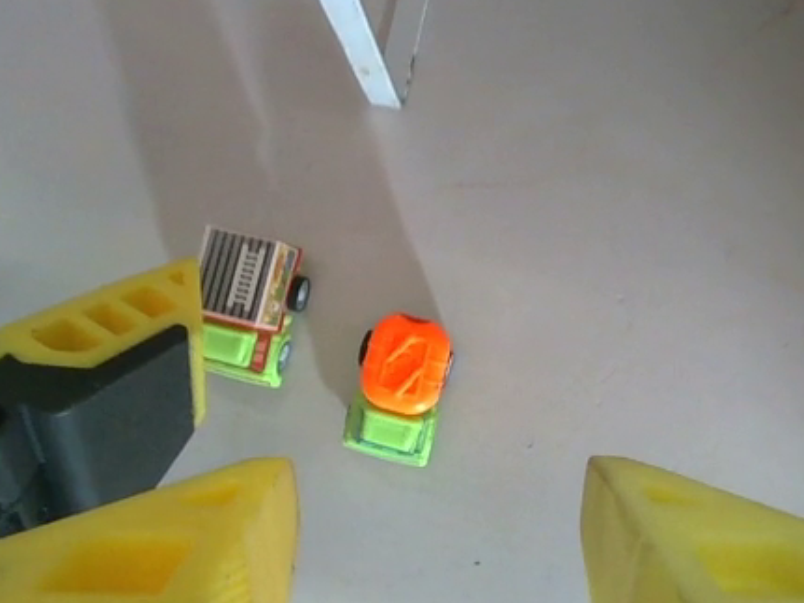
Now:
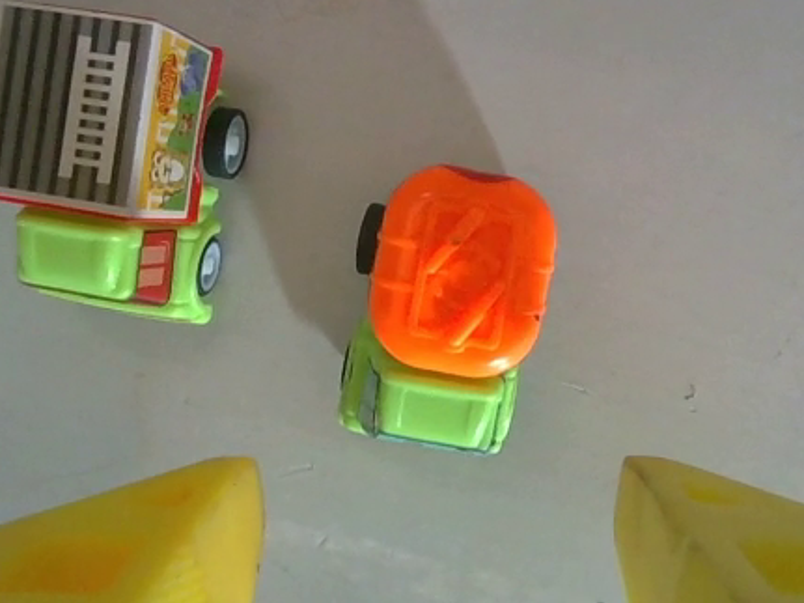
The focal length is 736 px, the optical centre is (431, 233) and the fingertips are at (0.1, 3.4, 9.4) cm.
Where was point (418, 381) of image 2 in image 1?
[381, 414]
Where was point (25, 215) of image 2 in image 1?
[205, 322]
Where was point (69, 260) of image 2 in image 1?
[222, 345]
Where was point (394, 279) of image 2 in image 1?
[373, 363]
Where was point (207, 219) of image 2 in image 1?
[285, 331]
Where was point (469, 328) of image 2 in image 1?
[404, 387]
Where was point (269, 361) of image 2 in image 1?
[308, 410]
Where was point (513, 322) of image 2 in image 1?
[426, 387]
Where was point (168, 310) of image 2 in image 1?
[262, 376]
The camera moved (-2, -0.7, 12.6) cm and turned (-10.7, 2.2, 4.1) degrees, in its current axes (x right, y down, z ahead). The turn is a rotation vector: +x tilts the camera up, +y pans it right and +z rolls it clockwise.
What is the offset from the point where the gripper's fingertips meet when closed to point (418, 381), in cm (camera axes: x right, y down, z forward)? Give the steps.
Match in image 1: (381, 414)
Lens distortion: small
Without the rotation = (381, 414) rotated by (10.7, -2.2, -4.1) degrees = (362, 277)
Disparity in y = 277 - 381 = -104 px
Pixels from centre = 277 - 233 = 44 px
Depth = (focal length * move down - pixels from centre * move ahead) / disparity = (736 * (-0.7) - 44 * 12.6) / (-104) = (-515.2 - 554.4) / (-104) = -1069.6 / (-104) = 10.3 cm
Right of the camera = (x - centre x) * depth / focal length = (418 - 431) * 10.3 / 736 = -0.2 cm
Down from the camera = (y - centre y) * depth / focal length = (381 - 233) * 10.3 / 736 = 2.1 cm
From the fingertips = (right, down, depth) - fingertips = (-0.2, 2.1, 10.3) - (0.1, 3.4, 9.4) = (-0.3, -1.3, 0.9) cm
Between the fingers? maybe
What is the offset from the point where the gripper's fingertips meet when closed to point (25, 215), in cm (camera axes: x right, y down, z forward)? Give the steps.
Match in image 1: (205, 322)
Lens distortion: small
Without the rotation = (205, 322) rotated by (10.7, -2.2, -4.1) degrees = (177, 201)
Disparity in x = 177 - 25 = 152 px
Pixels from centre = 177 - 431 = -254 px
Depth = (focal length * move right - pixels from centre * move ahead) / disparity = (736 * (-2) - (-254) * 12.6) / 152 = (-1472 - (-3200.4)) / 152 = 1728.4 / 152 = 11.4 cm
Right of the camera = (x - centre x) * depth / focal length = (25 - 431) * 11.4 / 736 = -6.3 cm
Down from the camera = (y - centre y) * depth / focal length = (215 - 233) * 11.4 / 736 = -0.3 cm
From the fingertips = (right, down, depth) - fingertips = (-6.3, -0.3, 11.4) - (0.1, 3.4, 9.4) = (-6.4, -3.7, 2.0) cm
Between the fingers? no
